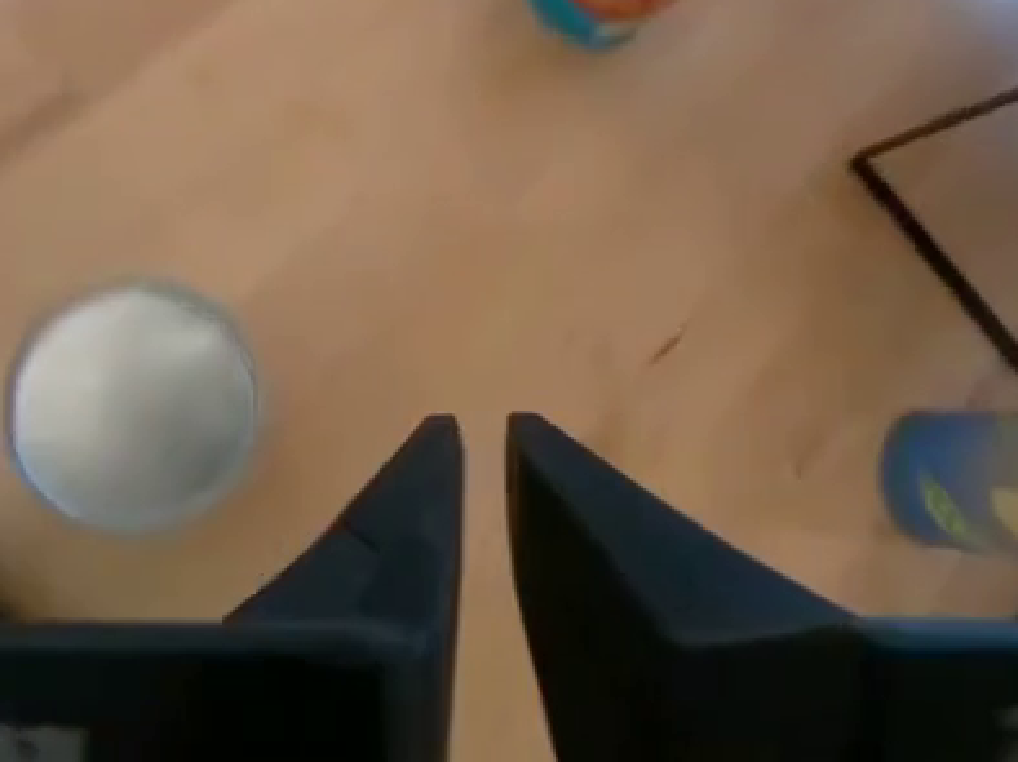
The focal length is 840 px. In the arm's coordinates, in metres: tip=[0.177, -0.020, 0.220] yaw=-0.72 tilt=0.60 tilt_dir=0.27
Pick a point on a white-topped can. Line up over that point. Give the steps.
White-topped can: pixel (133, 406)
Going straight down, the gripper lands at: (212, 438)
Gap right in the picture ≈ -0.036 m
Gap up in the picture ≈ 0.009 m
Picture right, in the arm's axes = (cos(yaw), sin(yaw)) = (cos(-0.72), sin(-0.72)) = (0.752, -0.659)
Picture up, in the arm's axes = (-sin(yaw), cos(yaw)) = (0.659, 0.752)
Move = gap right * picture right + gap up * picture up = -0.036 * (0.752, -0.659) + 0.009 * (0.659, 0.752) = (-0.021, 0.030) m
Goal = tip + move = (0.177, -0.020) + (-0.021, 0.030) = (0.156, 0.010) m
Length of the move = sqrt((-0.021)^2 + 0.030^2) = 0.037 m
Lined up before moving (within 0.02 m)? 0.037 >= 0.02, so no
